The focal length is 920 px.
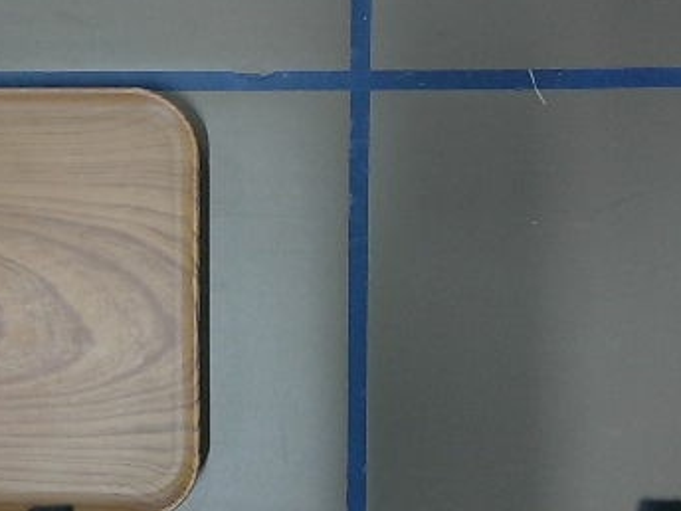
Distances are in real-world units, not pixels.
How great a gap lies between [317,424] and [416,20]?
21.4cm

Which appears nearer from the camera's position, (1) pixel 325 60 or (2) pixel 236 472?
(1) pixel 325 60

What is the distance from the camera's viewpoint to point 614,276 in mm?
478

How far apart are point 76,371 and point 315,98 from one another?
18.9 centimetres

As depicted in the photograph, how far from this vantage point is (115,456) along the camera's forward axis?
19.01 inches

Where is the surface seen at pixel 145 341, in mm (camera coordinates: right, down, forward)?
(-101, 45, 474)

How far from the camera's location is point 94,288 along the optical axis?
469mm

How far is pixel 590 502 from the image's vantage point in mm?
496

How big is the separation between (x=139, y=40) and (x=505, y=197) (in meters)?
0.20

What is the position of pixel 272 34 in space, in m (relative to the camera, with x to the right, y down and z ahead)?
(-0.034, -0.111, 0.453)

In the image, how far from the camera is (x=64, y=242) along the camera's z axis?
18.30 inches

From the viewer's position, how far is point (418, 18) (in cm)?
45.4

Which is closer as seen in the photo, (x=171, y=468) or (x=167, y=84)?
(x=167, y=84)

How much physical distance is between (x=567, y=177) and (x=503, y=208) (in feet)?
0.12

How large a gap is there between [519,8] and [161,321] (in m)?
0.24

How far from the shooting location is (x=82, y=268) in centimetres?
46.7

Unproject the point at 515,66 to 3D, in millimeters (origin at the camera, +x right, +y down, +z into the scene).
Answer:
(88, -95, 460)

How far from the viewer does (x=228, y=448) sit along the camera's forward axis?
19.13 inches

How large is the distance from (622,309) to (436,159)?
0.402 feet

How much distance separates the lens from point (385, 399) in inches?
19.06
